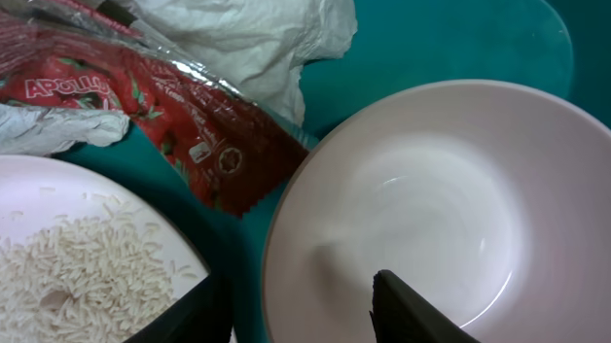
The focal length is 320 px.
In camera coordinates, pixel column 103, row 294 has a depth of 5.3 in.
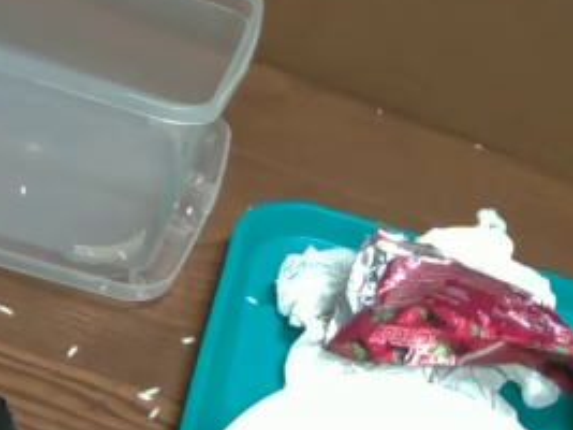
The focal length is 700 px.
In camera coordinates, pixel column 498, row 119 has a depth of 23.6 in.
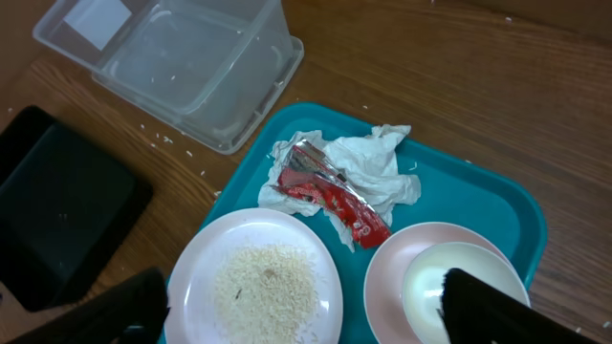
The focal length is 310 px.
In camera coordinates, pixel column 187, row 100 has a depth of 17.2 in.
